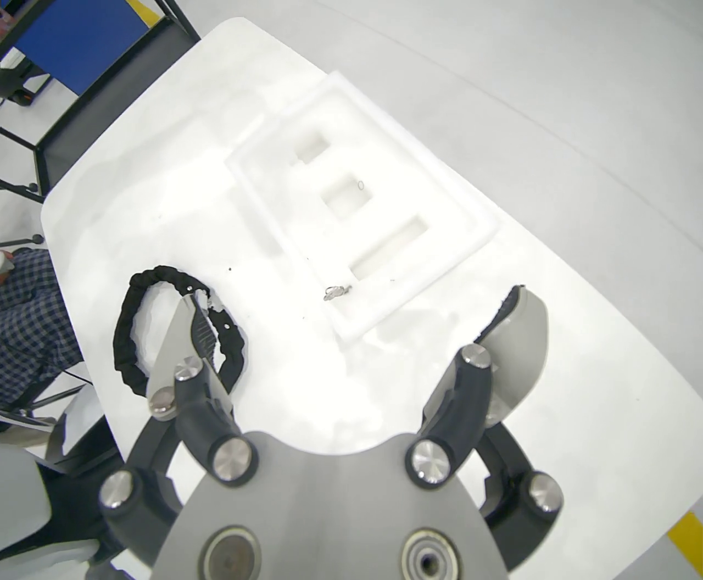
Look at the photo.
Is the surface at (537, 371) or the surface at (572, 435) the nearer one? Format: JSON
Answer:
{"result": "surface at (537, 371)"}
Give the depth of the surface at (553, 82) relative to the camera. [millimeters] Format: JSON
Answer:
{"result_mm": 919}
Please estimate how far the surface at (432, 49) lies from the surface at (537, 371). [millimeters] Format: JSON
Answer:
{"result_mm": 1485}
Can you tell how far the surface at (443, 346) is from the camera in millimeters? Format: JSON
Answer:
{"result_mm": 285}
Looking from the camera, how much further away is the surface at (432, 49) than the surface at (552, 165) in millimeters? Format: JSON
Answer:
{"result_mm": 214}
